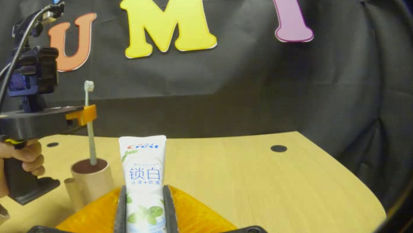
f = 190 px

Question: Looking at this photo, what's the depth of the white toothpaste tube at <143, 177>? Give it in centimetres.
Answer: Roughly 12.8 centimetres.

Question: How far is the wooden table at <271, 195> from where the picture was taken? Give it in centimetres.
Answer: Roughly 34.7 centimetres.

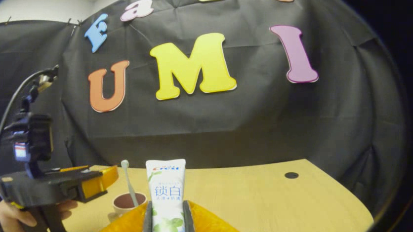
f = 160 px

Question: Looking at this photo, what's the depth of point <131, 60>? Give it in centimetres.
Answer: Roughly 73.4 centimetres.

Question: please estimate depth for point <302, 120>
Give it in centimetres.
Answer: Roughly 56.1 centimetres.

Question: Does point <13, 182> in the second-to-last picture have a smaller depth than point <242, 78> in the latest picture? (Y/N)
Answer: Y.

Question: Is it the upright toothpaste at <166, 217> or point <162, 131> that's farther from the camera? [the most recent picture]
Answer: Point <162, 131>.

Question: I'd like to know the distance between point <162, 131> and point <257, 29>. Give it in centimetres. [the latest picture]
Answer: Roughly 68.8 centimetres.

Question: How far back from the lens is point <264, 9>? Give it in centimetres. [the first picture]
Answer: Roughly 54.2 centimetres.

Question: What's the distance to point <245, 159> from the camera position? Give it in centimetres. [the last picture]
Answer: Roughly 62.8 centimetres.

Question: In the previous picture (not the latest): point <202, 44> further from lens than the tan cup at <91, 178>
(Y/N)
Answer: Y.

